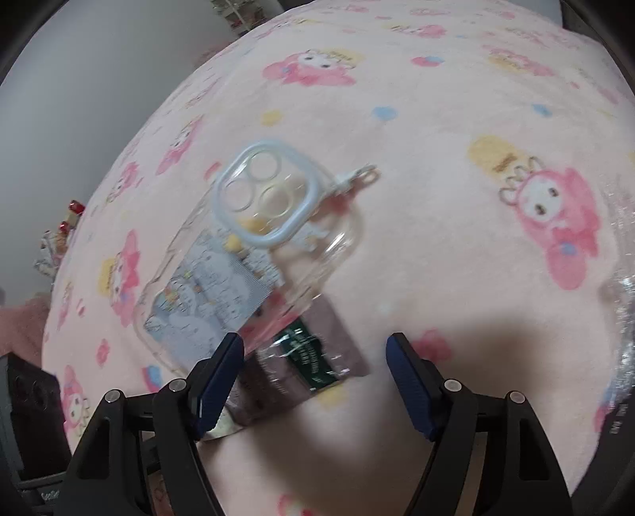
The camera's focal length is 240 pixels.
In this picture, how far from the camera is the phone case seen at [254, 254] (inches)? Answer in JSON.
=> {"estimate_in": 4.9}
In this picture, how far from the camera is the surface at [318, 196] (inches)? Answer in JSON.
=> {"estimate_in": 5.0}
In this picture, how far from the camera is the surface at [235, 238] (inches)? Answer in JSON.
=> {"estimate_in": 4.9}
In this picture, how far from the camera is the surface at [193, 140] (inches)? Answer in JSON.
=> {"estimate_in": 7.9}
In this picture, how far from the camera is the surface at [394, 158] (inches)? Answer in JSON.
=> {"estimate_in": 5.0}
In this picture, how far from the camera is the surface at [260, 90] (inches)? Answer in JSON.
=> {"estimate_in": 6.8}
